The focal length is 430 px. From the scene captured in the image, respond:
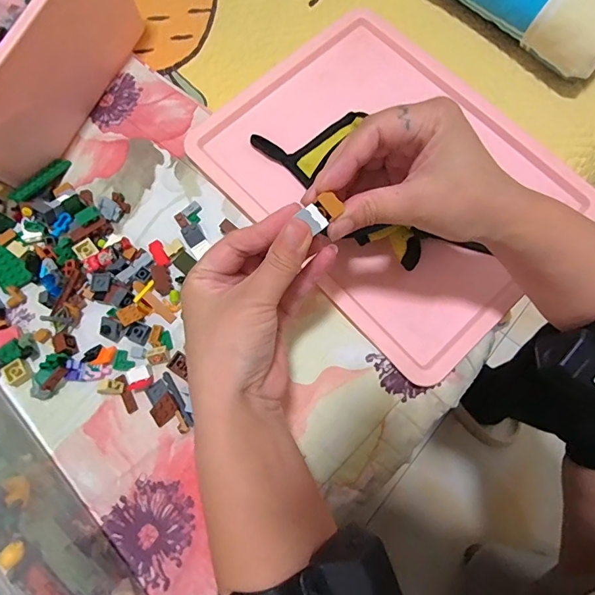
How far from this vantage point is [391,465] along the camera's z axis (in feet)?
1.113

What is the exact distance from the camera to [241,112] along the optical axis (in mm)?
405

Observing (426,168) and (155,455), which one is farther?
(155,455)

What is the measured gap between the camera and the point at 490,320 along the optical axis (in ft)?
1.111

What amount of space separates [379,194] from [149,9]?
37.8 cm

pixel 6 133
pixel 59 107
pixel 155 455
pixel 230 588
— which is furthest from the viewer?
pixel 59 107

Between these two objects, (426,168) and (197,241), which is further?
(197,241)

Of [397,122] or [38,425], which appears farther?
[38,425]

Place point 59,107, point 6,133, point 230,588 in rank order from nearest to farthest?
point 230,588, point 6,133, point 59,107

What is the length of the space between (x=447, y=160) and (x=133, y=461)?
304 millimetres

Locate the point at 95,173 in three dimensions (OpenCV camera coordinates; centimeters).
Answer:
(-18.7, -11.5, 40.3)

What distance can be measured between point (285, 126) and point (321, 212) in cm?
18.3

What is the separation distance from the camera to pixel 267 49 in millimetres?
437

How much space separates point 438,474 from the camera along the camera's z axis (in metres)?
0.755

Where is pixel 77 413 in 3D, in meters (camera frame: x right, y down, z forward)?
(-0.176, 0.093, 0.346)

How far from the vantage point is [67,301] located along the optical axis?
364 millimetres

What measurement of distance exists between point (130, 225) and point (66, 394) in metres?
0.152

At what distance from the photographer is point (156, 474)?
1.053 ft

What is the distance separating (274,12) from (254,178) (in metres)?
0.201

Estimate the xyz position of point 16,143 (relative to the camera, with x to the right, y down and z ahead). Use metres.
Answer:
(-0.238, -0.130, 0.370)

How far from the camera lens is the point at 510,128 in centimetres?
38.4

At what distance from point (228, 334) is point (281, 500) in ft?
0.311

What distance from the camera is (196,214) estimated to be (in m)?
0.382
